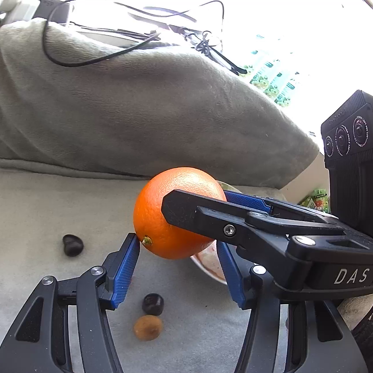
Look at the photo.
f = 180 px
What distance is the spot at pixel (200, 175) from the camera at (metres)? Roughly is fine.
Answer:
The depth is 0.12 m.
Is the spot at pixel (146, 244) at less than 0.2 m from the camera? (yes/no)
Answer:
yes
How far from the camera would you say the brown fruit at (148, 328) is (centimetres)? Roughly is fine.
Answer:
About 12 cm.
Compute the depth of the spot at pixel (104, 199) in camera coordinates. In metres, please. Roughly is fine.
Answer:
It's 0.21 m away.
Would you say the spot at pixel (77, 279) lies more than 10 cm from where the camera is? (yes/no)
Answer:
no
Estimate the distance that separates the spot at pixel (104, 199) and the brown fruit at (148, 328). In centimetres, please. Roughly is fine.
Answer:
It's about 16 cm.
